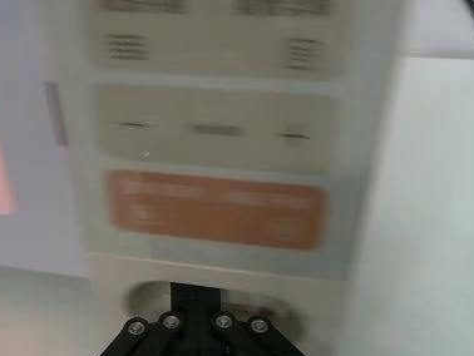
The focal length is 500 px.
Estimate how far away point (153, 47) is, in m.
0.11
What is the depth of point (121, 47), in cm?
11.3
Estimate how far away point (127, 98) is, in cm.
12.0
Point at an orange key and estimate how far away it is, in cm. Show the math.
Pixel: (213, 208)
Opposite edges: (108, 201), (323, 219)
Size in pixels = √((323 − 108)² + (219 − 201)²) = 216 px
Actual size ≈ 5.8 cm
Distance from the camera = focal length × actual size / size in pixels = 500 × 5.8 / 216 = 13.4 cm
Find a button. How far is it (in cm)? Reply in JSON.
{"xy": [285, 311], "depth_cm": 15.6}
